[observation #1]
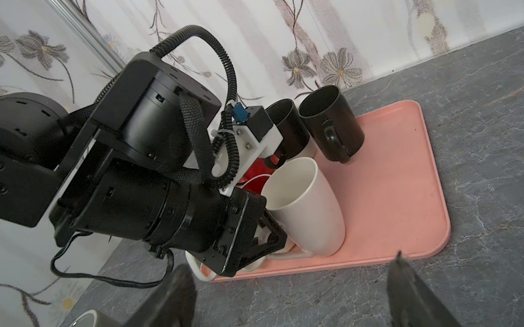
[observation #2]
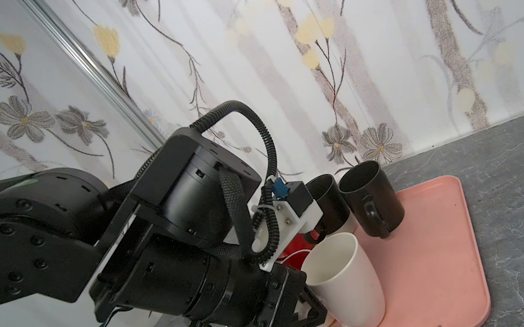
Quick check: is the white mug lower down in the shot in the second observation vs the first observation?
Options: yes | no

yes

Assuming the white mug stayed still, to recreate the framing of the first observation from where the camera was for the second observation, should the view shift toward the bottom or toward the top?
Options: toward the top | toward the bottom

toward the bottom

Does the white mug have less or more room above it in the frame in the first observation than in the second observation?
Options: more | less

less

